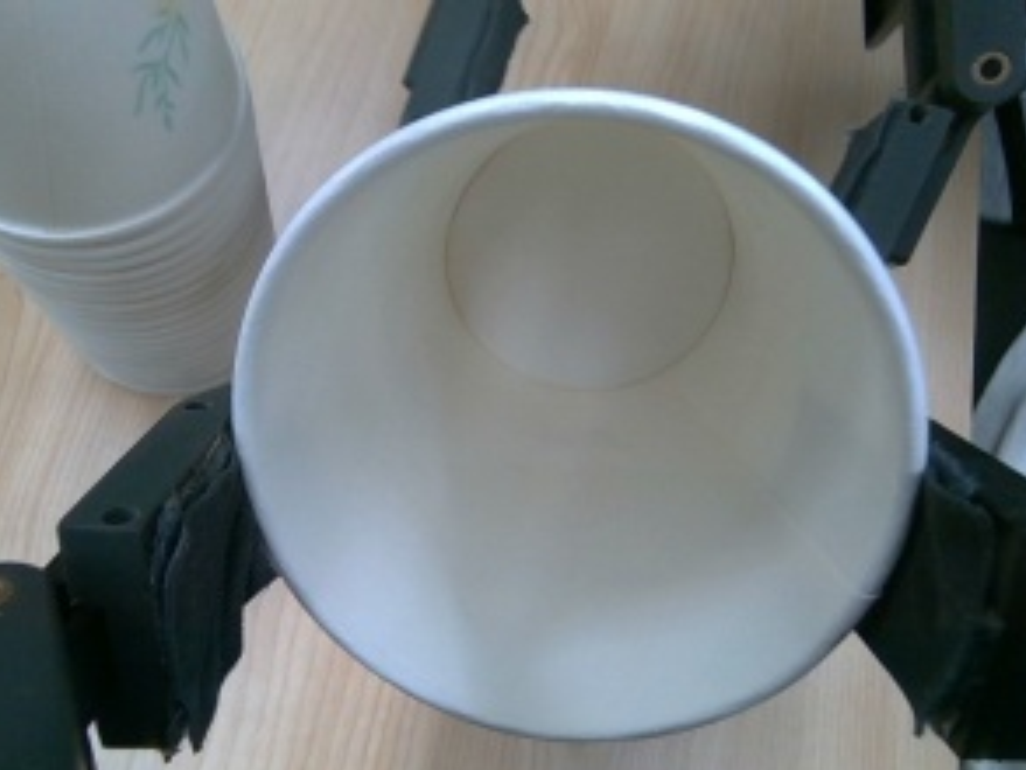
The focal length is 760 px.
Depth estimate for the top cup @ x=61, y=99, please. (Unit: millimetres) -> Approx. 128mm
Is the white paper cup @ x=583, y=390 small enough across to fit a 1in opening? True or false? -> False
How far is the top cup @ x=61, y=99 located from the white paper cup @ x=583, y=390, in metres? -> Approx. 0.11m
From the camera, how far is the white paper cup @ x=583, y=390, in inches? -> Approx. 6in
